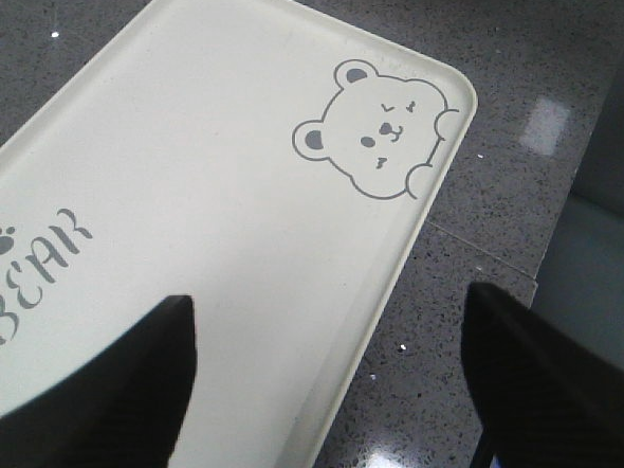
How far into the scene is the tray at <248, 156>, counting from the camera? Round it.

The tray at <248, 156> sits about 36 cm away.

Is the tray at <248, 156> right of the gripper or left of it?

That's left.

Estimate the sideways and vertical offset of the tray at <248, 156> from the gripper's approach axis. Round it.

Move the gripper 5 cm to the left and 4 cm down.

